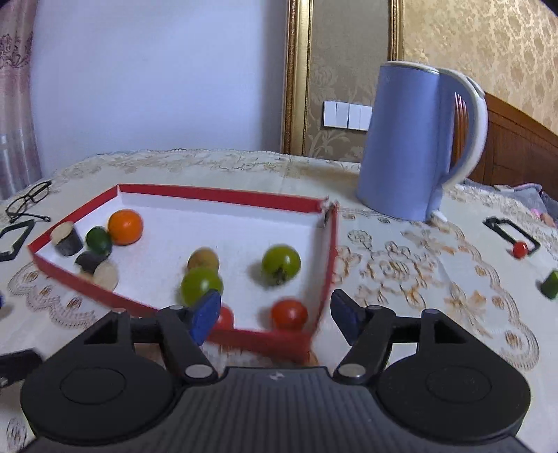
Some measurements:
How far is the blue kettle near 415,146 from me, looking through this camera?
Answer:
11.9 inches
How far is the yellow-brown fruit near 203,260 from me, looking through this camera?
Answer:
8.4 inches
How far is the red tray near 223,195 from me, looking through this camera?
Answer:
12.4 inches
How far is the spot at 360,15 from me, looking through this camera?
Answer:
24.2 inches
